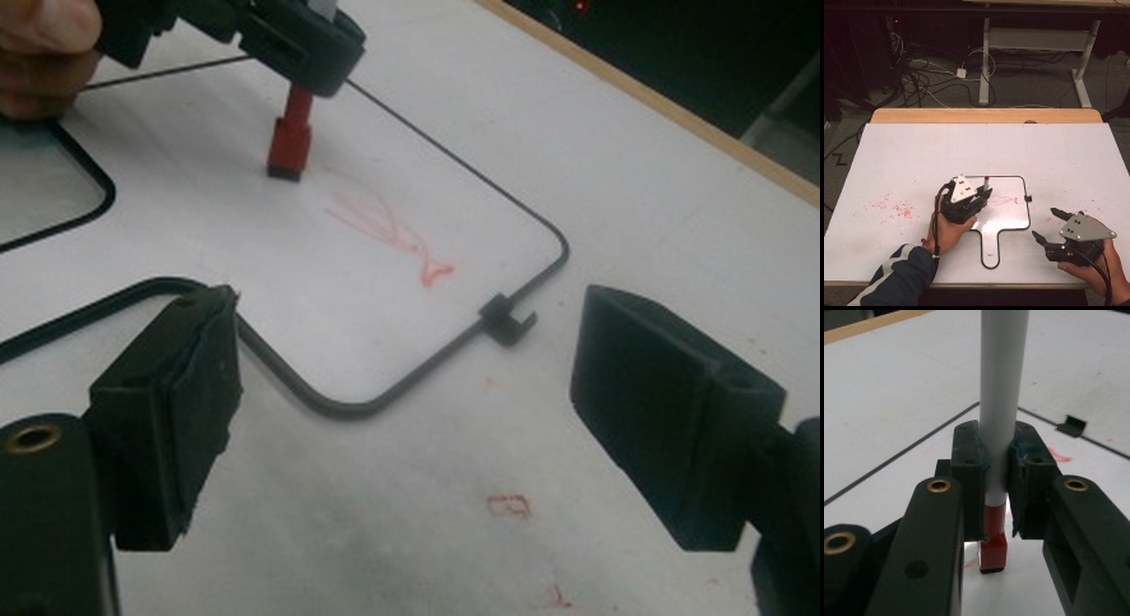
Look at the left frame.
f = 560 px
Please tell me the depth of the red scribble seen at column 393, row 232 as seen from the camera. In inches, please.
9.4 inches.
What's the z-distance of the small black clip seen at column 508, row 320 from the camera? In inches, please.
I'd say 8.8 inches.
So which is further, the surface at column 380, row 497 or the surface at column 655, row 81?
The surface at column 655, row 81 sits farther back.
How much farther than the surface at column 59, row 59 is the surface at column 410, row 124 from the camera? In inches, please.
Around 4.3 inches, I think.
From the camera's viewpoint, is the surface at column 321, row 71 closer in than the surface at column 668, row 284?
Yes
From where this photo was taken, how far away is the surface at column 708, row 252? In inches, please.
It's about 12.4 inches away.
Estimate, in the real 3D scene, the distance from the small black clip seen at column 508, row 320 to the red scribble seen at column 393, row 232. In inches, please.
Approximately 2.4 inches.
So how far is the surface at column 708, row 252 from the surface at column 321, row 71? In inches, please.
It's about 9.1 inches.
